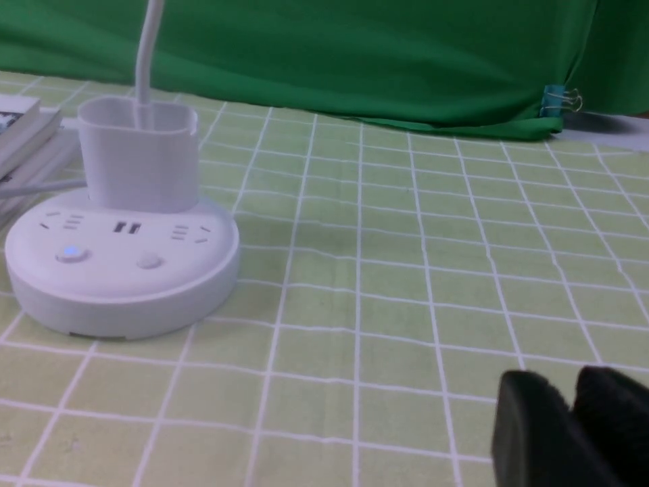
How far away from the viewer does the spot at pixel (x=76, y=213) sit? No need to be exact. Answer in a sentence. Looking through the camera, the spot at pixel (x=76, y=213) is about 38 cm away.
the depth at the spot at pixel (x=600, y=22)? No need to be exact. Answer in a sentence. The distance from the camera to the spot at pixel (x=600, y=22) is 63 cm.
Need to know the nearer one: the spot at pixel (x=540, y=217) or the spot at pixel (x=68, y=331). Answer in a sentence. The nearer to the camera, of the spot at pixel (x=540, y=217) and the spot at pixel (x=68, y=331), is the spot at pixel (x=68, y=331).
What is the distance between the camera and the spot at pixel (x=472, y=421)? No need to be exact. Answer in a sentence. The distance between the lens and the spot at pixel (x=472, y=421) is 32 cm.
Measure the straight-line distance from the spot at pixel (x=540, y=217) to the spot at pixel (x=472, y=421). No need to be exact. Answer in a sentence. A straight line from the spot at pixel (x=540, y=217) to the spot at pixel (x=472, y=421) would be 25 cm long.
please estimate depth for the spot at pixel (x=646, y=187)
No need to be exact. Answer in a sentence. The camera sees the spot at pixel (x=646, y=187) at a depth of 59 cm.
